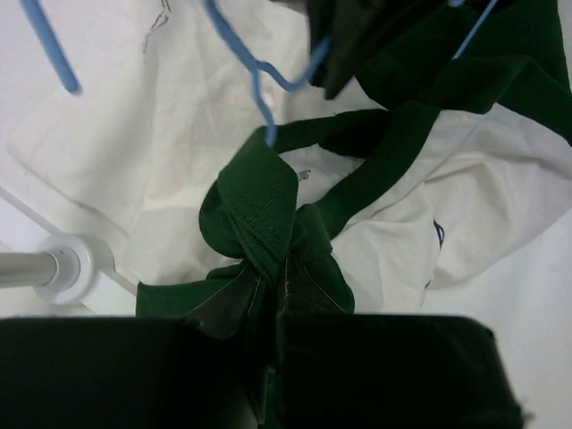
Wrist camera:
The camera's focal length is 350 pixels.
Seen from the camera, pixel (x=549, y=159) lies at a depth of 0.230 meters.
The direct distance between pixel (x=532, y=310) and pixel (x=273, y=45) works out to 0.281 meters.
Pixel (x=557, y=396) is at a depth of 0.254 meters.
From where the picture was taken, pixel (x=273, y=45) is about 0.266 meters away.
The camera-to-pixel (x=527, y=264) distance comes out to 0.262 meters.
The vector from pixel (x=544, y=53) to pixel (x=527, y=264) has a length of 0.157 meters.
